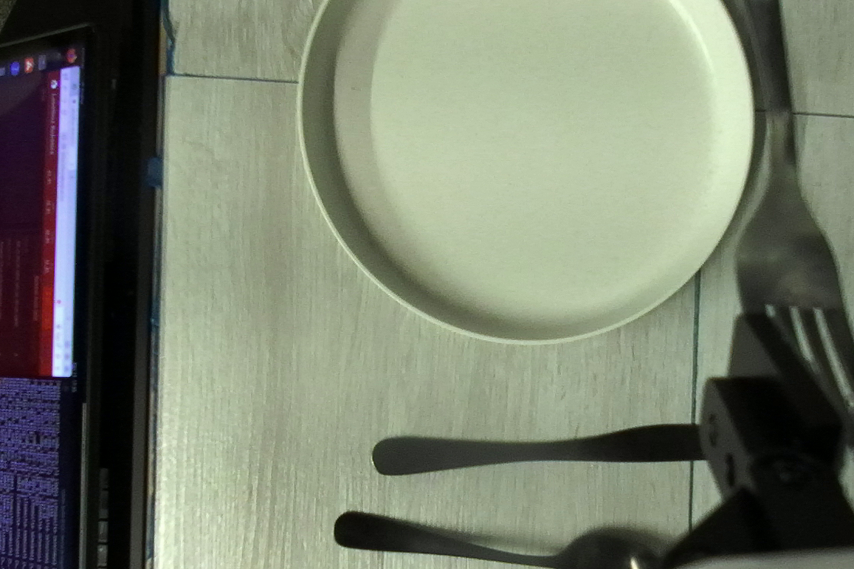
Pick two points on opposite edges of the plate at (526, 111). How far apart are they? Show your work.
Real size: about 24.7 cm
Edges: (305, 161), (750, 161)
Apparent size = 750 - 305 = 445 px
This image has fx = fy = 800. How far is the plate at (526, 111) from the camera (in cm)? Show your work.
Depth = focal length * real size / apparent size = 800 * 24.7 / 445 = 44.4 cm
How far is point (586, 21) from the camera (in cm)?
45.9
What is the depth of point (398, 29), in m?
0.45
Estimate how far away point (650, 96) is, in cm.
46.3
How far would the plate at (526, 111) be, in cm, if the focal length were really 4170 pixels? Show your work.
Depth = focal length * real size / apparent size = 4170 * 24.7 / 445 = 231.5 cm
